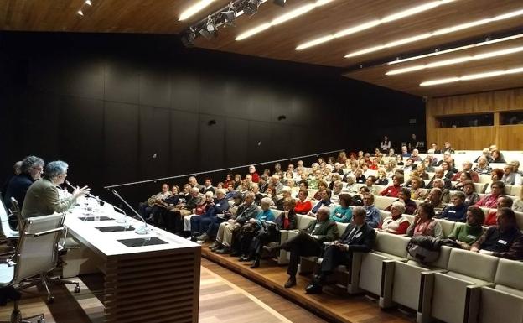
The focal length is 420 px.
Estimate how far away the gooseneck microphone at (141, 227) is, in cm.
311.3
